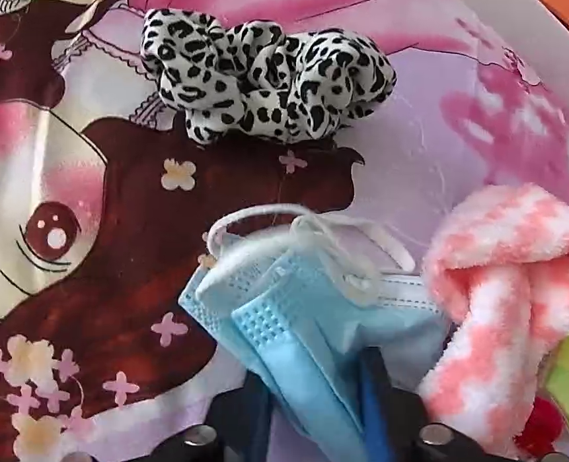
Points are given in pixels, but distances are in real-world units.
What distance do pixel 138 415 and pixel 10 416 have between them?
0.136 feet

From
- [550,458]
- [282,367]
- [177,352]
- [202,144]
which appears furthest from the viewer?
[202,144]

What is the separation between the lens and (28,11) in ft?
0.417

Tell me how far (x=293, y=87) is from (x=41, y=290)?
0.329ft

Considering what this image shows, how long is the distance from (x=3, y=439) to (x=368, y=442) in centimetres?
10.5

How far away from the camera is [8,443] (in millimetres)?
87

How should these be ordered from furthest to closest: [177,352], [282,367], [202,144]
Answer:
[202,144]
[177,352]
[282,367]

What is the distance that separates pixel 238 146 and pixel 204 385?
0.082m

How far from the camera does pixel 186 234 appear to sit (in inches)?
5.01

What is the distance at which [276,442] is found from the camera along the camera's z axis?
11.3 centimetres

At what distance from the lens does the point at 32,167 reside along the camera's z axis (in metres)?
0.116

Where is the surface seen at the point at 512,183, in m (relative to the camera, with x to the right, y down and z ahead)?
(0.121, -0.027, 0.192)

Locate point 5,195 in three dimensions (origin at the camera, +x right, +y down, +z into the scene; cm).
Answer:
(-9.2, -1.3, 11.1)

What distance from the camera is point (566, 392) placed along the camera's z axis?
136mm

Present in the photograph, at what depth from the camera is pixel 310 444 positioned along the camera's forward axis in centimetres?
11.6

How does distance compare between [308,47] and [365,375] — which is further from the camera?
[308,47]

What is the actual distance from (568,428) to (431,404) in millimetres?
117

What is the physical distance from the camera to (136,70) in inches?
5.51

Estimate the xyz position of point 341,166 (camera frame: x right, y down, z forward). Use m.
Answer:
(0.022, -0.025, 0.157)

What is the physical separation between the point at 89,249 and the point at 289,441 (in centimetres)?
8.6

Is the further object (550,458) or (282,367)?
(282,367)

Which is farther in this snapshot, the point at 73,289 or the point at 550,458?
the point at 73,289

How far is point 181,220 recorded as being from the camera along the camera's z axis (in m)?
0.128
